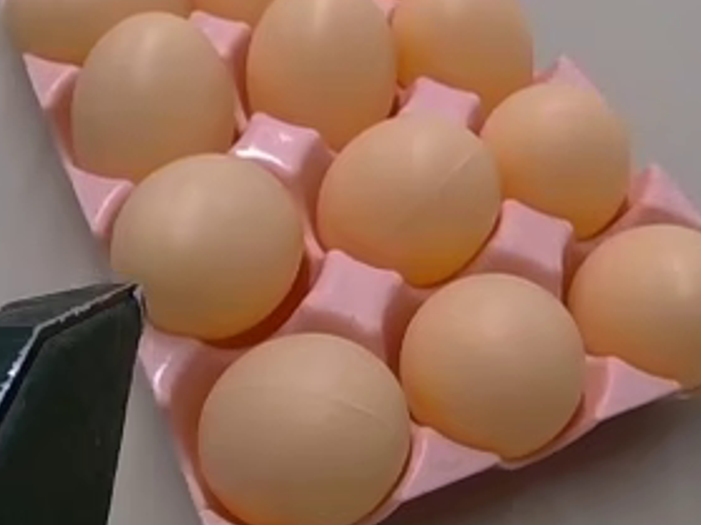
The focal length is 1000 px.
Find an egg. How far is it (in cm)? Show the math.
Location: (302, 425)
Opposite edges: (199, 437), (410, 437)
Apparent span = 410 - 199 = 211 px
Physical span ≈ 4.1 cm
Depth = focal length * physical span / apparent span = 1000 * 4.1 / 211 = 19.4 cm
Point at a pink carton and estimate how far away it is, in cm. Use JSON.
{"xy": [353, 300], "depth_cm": 21.5}
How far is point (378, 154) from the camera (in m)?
0.230
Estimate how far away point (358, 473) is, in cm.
18.5
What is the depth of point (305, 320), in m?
0.214
